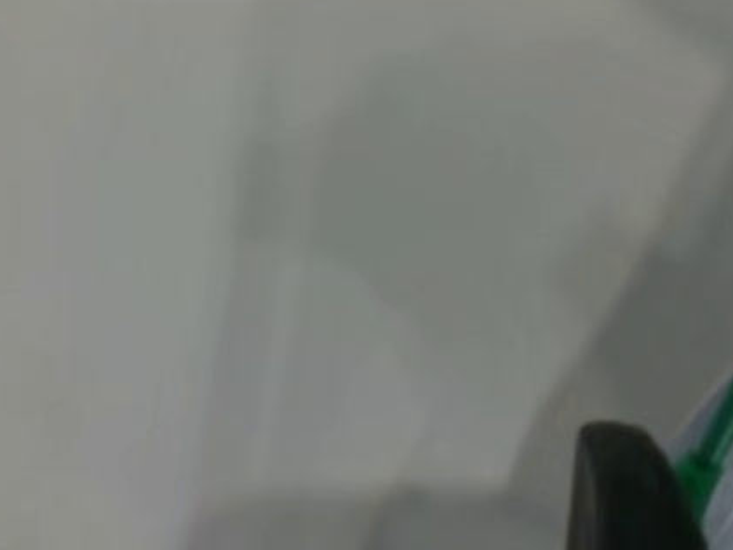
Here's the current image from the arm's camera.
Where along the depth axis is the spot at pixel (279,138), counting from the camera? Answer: 28.1 centimeters
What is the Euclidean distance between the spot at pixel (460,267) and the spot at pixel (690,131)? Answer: 7.1 centimeters
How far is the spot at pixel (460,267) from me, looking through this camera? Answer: 27.3 centimeters
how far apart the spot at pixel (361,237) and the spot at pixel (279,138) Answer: 3.5 centimeters
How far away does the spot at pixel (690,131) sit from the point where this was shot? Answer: 28.1 centimeters
